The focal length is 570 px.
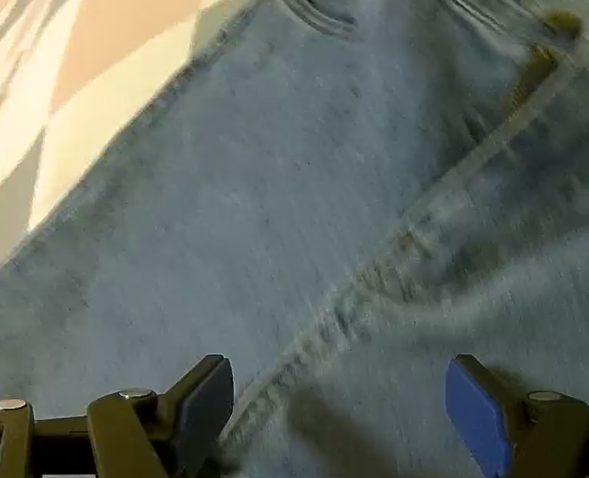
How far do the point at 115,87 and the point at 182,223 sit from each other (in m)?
0.15

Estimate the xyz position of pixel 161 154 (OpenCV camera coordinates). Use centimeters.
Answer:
(-7.4, -4.7, 31.3)

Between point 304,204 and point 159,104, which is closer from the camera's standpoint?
point 304,204

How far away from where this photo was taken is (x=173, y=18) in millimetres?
375

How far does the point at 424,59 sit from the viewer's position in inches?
8.78

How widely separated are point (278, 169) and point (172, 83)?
122mm

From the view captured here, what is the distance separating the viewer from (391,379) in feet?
0.57

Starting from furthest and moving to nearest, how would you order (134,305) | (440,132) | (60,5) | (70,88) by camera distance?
(60,5) > (70,88) > (134,305) > (440,132)

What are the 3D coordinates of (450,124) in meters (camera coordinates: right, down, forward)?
(0.057, -0.042, 0.205)

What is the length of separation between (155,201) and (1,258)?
179mm

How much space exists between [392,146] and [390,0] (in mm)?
77

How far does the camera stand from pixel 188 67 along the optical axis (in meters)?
0.34

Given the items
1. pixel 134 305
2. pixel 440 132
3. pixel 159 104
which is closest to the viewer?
pixel 440 132

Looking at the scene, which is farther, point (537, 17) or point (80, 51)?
point (80, 51)

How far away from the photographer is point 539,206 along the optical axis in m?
0.17

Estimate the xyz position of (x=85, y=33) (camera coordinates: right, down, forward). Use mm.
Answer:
(-165, -159, 413)

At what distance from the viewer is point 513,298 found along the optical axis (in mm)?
163

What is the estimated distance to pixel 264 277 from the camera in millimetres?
232

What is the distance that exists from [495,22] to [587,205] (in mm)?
99

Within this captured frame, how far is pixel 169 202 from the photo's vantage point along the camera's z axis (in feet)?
0.96

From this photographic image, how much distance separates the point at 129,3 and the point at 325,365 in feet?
1.11

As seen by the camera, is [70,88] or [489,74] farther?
[70,88]

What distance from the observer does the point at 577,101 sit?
171 millimetres
